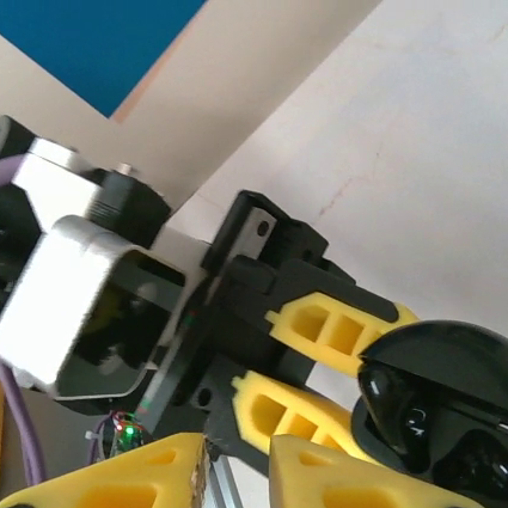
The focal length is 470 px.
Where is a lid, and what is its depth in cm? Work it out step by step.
Position in the image: (463, 357)
Endpoints: (464, 402), (495, 334)
Apparent size = √((495 − 464)² + (402 − 334)²) = 75 px
True size ≈ 1.6 cm
Distance = focal length × true size ÷ apparent size = 470 × 1.6 ÷ 75 = 10.0 cm
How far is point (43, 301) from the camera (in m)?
0.106
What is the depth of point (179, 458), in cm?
7.8
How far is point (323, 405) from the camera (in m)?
0.138
